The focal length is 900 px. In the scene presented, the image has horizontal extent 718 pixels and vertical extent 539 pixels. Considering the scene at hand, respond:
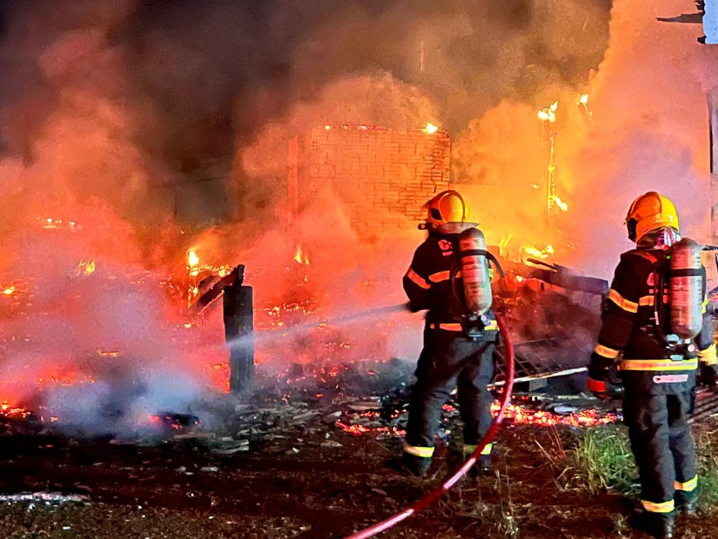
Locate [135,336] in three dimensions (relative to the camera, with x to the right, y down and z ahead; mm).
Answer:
(-2524, 729, 10797)

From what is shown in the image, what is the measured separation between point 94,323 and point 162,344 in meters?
1.55

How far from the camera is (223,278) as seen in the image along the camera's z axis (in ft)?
40.6

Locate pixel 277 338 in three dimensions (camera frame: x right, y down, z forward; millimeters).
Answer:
(-853, 726, 10064)

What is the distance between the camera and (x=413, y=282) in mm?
6160

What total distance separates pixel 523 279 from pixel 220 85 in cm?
1622

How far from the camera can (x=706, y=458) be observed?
5.97 m

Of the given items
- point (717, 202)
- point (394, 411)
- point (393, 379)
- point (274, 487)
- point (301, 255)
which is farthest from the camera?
point (301, 255)

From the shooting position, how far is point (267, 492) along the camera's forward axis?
223 inches

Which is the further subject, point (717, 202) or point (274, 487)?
point (717, 202)

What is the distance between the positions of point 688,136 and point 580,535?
9.24 metres

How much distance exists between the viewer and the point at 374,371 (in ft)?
28.8

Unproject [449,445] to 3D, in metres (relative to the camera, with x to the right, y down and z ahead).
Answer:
(0.66, 1.24, 6.53)

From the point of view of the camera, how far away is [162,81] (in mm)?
24864

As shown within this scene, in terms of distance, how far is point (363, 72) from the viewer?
22.8m

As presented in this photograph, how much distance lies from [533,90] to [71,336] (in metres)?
13.3

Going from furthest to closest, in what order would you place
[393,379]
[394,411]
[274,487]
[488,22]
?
[488,22]
[393,379]
[394,411]
[274,487]

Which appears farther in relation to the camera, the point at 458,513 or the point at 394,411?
the point at 394,411

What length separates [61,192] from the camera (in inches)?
795

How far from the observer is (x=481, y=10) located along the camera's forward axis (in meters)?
22.3

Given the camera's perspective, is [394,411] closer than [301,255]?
Yes

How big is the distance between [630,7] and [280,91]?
40.2ft

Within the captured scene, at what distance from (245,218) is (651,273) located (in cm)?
1610
